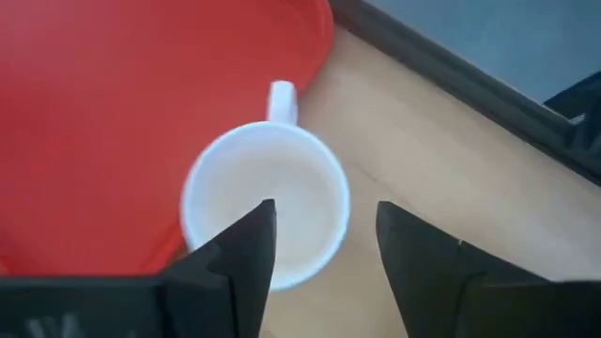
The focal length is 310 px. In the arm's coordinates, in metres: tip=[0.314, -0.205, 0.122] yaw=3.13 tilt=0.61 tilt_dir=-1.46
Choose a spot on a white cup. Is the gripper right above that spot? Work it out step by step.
White cup: at (266, 161)
Going straight down, the gripper lands at: (325, 227)
Offset right in the image ≈ -0.031 m
Offset up in the image ≈ 0.036 m
Image right, in the arm's axes = (cos(yaw), sin(yaw)) = (cos(3.13), sin(3.13)) = (-1.000, 0.012)
Image up, in the arm's axes = (-sin(yaw), cos(yaw)) = (-0.012, -1.000)
Move = offset right × image right + offset up × image up = -0.031 × (-1.000, 0.012) + 0.036 × (-0.012, -1.000) = (0.031, -0.036) m
Goal = tip + move = (0.314, -0.205) + (0.031, -0.036) = (0.345, -0.241) m
Distance to move = √(0.031² + (-0.036)²) = 0.048 m
Lined up (within 0.02 m)? 0.048 ≥ 0.02, so no
